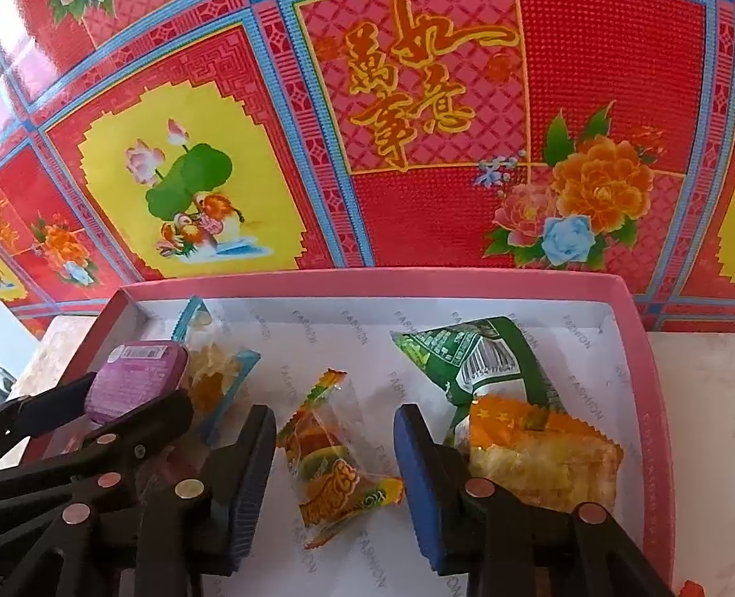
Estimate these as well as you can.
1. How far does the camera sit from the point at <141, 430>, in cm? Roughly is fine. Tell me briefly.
12 cm, roughly.
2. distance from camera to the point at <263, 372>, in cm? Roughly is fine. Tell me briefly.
Somewhere near 18 cm.
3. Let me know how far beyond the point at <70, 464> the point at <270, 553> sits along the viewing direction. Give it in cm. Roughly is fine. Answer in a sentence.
It's 4 cm farther away.
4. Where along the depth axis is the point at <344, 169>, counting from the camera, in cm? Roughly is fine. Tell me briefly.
About 14 cm.
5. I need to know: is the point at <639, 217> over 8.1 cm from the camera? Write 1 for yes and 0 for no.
1
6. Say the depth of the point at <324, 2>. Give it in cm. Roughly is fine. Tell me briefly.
9 cm.
